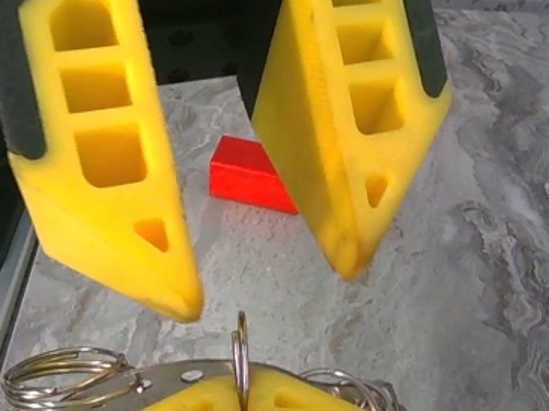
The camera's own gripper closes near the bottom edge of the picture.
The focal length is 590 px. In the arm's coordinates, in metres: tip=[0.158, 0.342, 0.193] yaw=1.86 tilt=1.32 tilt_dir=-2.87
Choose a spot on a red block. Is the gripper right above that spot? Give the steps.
Red block: at (242, 175)
Going straight down, the gripper lands: below the picture
Gap right in the picture ≈ 0.014 m
Gap up in the picture ≈ 0.234 m
Picture right, in the arm's axes = (cos(yaw), sin(yaw)) = (cos(1.86), sin(1.86)) = (-0.285, 0.958)
Picture up, in the arm's axes = (-sin(yaw), cos(yaw)) = (-0.958, -0.285)
Move = gap right × picture right + gap up × picture up = 0.014 × (-0.285, 0.958) + 0.234 × (-0.958, -0.285) = (-0.228, -0.053) m
Target = tip + move = (0.158, 0.342) + (-0.228, -0.053) = (-0.070, 0.289) m
Length of the move = √((-0.228)² + (-0.053)²) = 0.234 m
Lined up (within 0.02 m)? 0.234 ≥ 0.02, so no
